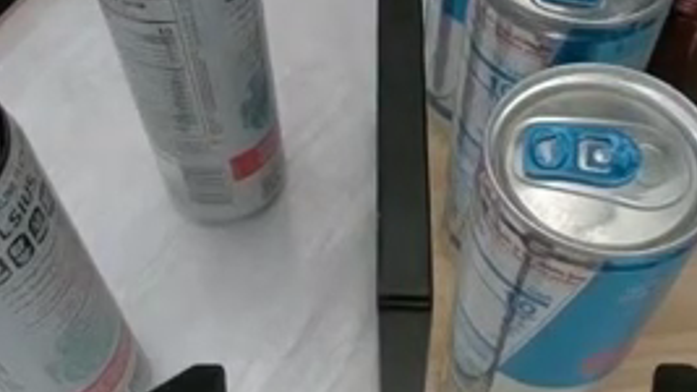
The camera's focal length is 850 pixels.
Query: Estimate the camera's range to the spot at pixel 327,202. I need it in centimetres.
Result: 39.0 centimetres
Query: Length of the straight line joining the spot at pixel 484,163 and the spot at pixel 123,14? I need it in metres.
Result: 0.152 metres
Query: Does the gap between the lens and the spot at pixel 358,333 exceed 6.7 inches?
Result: yes
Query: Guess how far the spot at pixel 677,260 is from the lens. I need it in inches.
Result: 6.9 inches
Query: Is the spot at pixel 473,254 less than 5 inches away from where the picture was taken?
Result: no
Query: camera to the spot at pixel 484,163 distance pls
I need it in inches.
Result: 7.2 inches
